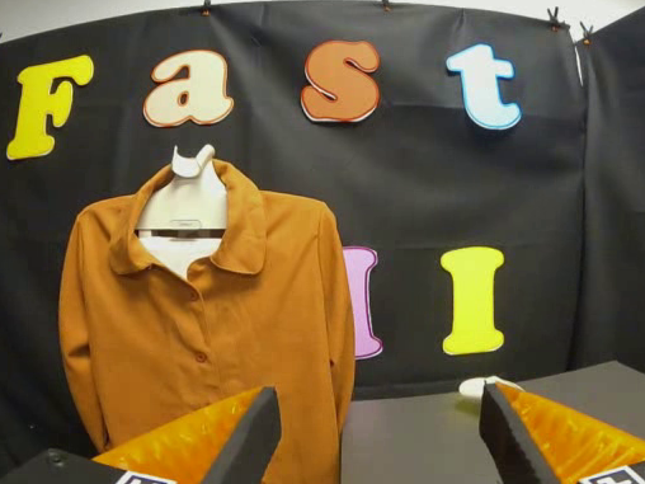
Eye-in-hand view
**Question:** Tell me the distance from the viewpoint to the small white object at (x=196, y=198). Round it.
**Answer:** The small white object at (x=196, y=198) sits about 0.55 m away.

